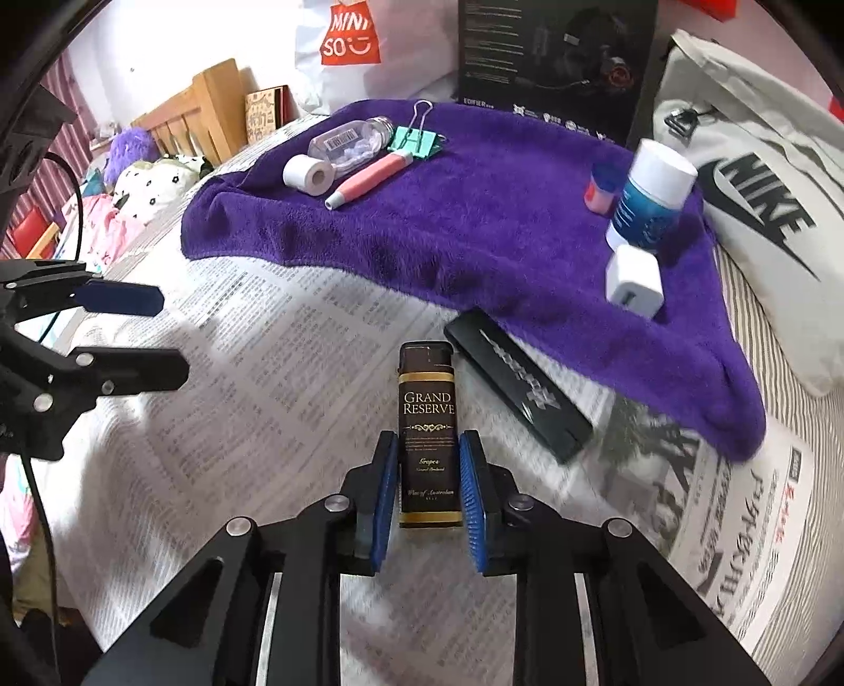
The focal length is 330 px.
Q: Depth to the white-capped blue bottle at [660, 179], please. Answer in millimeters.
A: 117 mm
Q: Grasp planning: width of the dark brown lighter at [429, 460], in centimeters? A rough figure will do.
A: 2 cm
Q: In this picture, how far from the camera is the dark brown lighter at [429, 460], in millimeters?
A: 113 mm
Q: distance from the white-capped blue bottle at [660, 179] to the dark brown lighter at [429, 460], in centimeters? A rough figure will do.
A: 18 cm
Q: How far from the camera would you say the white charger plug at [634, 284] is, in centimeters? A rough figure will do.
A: 13 cm
